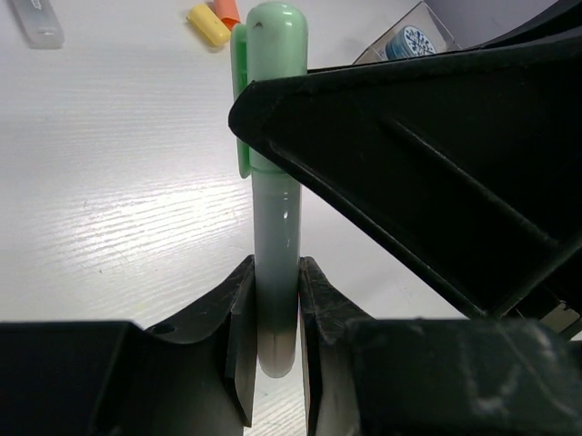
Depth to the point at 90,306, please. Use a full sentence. Looking through the camera, the point at 90,306 is about 221 mm away.
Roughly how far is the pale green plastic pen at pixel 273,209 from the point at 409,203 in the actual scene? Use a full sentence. The real-world distance between the pale green plastic pen at pixel 273,209 and the point at 409,203 is approximately 36 mm.
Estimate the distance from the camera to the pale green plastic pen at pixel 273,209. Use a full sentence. The estimated depth of the pale green plastic pen at pixel 273,209 from the camera is 97 mm.
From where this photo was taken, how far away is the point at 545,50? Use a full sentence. In camera coordinates, the point at 545,50 has a depth of 72 mm.
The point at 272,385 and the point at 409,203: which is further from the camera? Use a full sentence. Seen from the camera, of the point at 272,385 and the point at 409,203 the further one is the point at 272,385.
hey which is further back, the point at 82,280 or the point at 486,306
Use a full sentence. Between the point at 82,280 and the point at 486,306, the greater distance from the camera belongs to the point at 82,280.
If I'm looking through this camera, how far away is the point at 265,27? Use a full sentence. From the look of it, the point at 265,27 is 79 mm from the camera.
